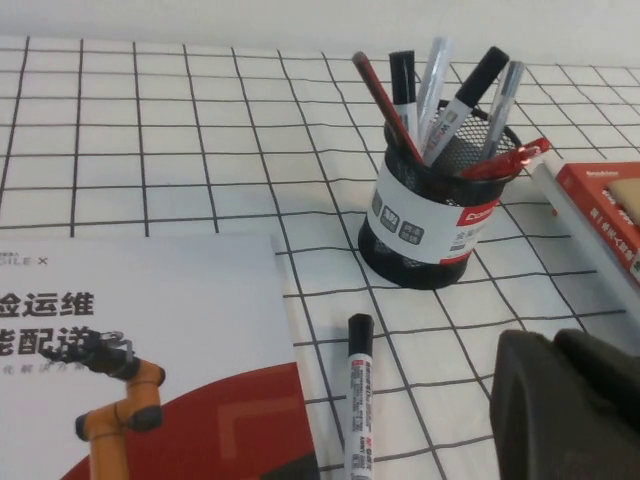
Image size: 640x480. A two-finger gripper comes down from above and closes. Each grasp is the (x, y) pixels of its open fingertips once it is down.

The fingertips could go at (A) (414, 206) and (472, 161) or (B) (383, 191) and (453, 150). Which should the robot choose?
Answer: A

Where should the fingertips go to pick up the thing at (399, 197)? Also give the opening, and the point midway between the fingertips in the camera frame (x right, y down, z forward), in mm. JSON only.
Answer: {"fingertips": [[460, 146], [535, 213]], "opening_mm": 67, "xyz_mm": [107, -42, 358]}

